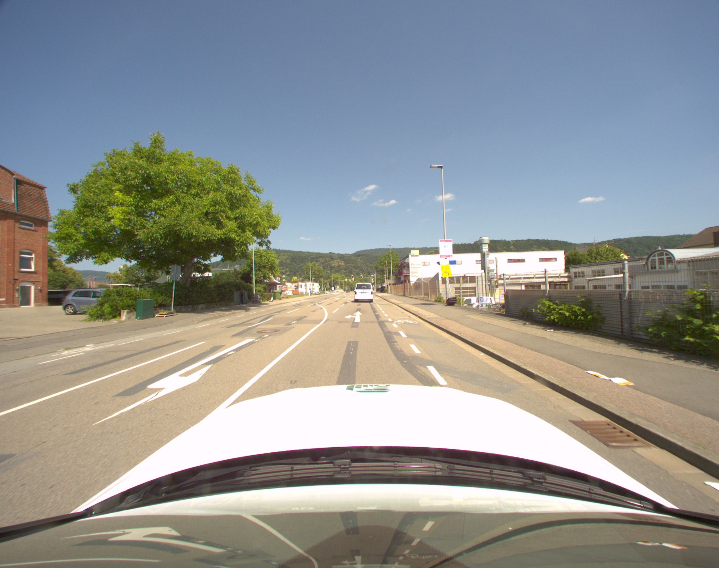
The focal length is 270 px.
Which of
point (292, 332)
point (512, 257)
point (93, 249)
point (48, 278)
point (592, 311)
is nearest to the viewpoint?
point (592, 311)

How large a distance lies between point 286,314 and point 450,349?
42.1ft

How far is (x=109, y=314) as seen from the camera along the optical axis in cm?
1376

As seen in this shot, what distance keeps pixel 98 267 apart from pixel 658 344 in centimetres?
2429

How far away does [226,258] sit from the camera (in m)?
22.2

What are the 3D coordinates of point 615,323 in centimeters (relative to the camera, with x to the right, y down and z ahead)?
(576, 92, 617)

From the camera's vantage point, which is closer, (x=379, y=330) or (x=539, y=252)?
(x=379, y=330)

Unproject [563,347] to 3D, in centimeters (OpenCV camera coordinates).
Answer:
(431, 139, 582)

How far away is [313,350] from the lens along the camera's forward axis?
22.2 feet

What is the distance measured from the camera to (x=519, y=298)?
32.7ft

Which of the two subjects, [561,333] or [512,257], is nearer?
[561,333]

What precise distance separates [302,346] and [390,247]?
44.2 metres

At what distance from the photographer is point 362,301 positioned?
1031 inches

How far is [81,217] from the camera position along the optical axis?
15952 millimetres

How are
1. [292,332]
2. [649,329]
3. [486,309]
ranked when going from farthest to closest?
[486,309]
[292,332]
[649,329]

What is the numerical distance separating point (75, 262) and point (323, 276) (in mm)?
54455

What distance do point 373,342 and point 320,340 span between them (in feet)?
5.34

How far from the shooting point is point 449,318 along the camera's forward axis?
39.3ft

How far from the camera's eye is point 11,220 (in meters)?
25.1

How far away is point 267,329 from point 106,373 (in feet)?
18.9

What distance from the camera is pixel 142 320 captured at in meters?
14.4

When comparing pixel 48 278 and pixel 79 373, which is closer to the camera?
pixel 79 373

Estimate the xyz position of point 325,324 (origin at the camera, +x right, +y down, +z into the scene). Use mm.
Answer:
(-1720, 1845, 11897)
